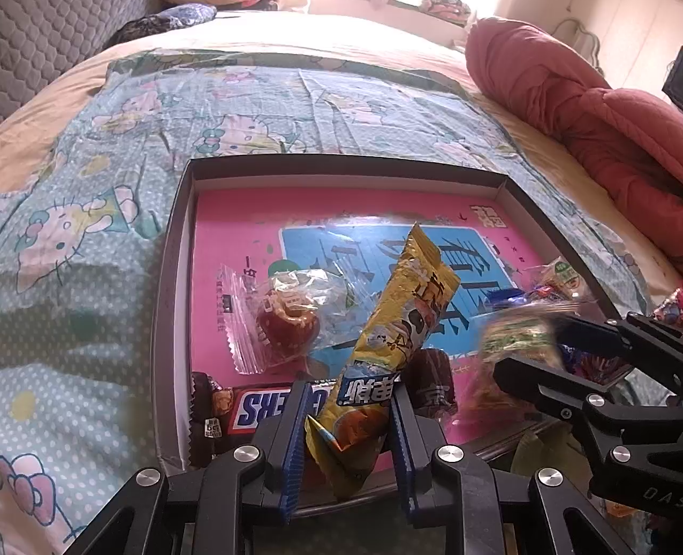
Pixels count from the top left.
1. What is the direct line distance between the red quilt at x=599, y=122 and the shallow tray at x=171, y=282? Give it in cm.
Around 82.5 centimeters
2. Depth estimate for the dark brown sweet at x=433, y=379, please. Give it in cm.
Around 13.4 centimeters
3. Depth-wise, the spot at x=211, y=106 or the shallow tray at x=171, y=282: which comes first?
The shallow tray at x=171, y=282
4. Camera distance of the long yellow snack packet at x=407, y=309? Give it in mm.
Around 121 millimeters
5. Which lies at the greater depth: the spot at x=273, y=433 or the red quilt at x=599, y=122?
The red quilt at x=599, y=122
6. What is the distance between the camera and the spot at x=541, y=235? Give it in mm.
Around 267 millimeters
